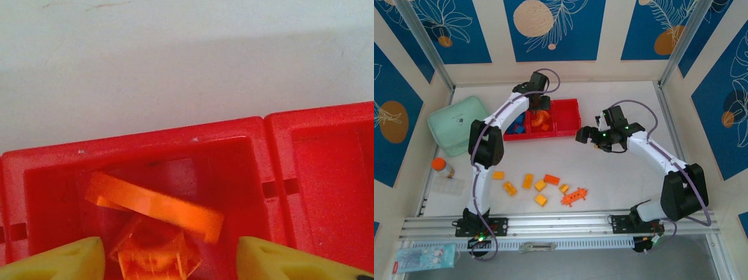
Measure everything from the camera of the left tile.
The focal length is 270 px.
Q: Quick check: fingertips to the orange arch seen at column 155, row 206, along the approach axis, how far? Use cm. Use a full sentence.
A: The along-axis distance from the fingertips to the orange arch seen at column 155, row 206 works out to 4.0 cm.
